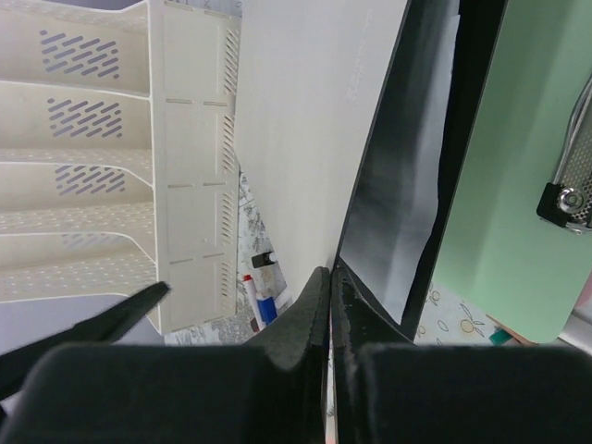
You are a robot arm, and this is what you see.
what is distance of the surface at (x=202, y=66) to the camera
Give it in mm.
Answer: Maybe 388 mm.
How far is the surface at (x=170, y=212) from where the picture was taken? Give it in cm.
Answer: I'd say 41.0 cm.
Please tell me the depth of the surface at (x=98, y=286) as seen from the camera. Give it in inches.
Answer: Its depth is about 20.9 in.
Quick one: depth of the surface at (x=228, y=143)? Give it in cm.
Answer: Estimated at 42.5 cm.
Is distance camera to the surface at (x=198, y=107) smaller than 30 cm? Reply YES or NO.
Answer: NO
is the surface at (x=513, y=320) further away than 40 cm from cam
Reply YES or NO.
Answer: NO
